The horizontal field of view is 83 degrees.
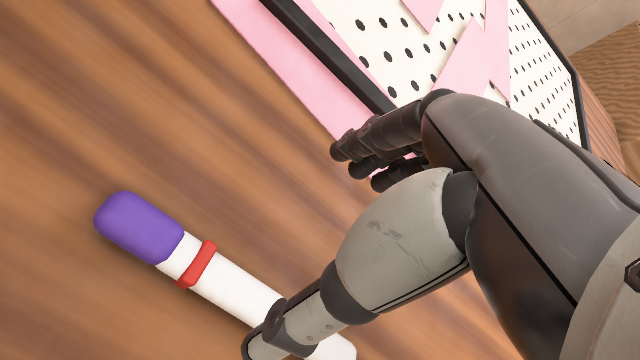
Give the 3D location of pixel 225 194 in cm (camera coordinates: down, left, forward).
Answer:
(1.1, 7.1, 27.2)

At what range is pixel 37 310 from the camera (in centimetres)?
18.5

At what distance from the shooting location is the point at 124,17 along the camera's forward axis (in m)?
0.271

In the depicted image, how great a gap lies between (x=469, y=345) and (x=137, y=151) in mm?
371

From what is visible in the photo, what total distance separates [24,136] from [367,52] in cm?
35.8

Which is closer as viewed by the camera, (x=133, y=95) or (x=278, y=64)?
(x=133, y=95)

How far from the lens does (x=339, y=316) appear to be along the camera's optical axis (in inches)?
3.68

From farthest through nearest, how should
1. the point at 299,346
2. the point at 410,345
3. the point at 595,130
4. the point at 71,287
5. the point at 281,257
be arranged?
the point at 595,130
the point at 410,345
the point at 281,257
the point at 71,287
the point at 299,346

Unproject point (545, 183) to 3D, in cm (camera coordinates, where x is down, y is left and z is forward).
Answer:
(0.1, -3.9, 6.2)

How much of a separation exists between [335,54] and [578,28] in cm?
249.4

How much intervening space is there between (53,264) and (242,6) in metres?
0.266

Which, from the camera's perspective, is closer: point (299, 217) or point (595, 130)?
point (299, 217)

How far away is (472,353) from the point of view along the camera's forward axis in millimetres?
383

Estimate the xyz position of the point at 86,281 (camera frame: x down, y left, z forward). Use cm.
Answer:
(5.7, 13.1, 20.2)

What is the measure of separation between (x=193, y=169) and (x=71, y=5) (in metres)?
0.139

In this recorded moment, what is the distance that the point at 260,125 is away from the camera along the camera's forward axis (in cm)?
31.4

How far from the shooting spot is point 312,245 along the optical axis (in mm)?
304

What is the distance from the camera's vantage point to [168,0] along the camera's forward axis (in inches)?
11.82

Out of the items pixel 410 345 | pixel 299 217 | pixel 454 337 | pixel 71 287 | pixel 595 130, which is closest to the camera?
pixel 71 287

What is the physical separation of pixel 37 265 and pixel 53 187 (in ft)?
0.145

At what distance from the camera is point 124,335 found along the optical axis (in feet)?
0.669

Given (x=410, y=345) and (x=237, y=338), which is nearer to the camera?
(x=237, y=338)

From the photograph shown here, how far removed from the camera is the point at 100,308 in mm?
201
